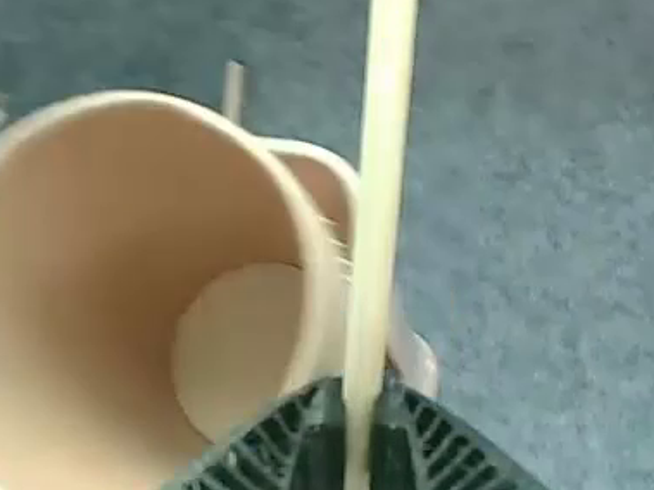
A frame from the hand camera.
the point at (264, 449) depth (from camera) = 4.3 inches.
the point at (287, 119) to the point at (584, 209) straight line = 5.6 inches.
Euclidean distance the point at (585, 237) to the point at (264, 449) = 9.3 inches.
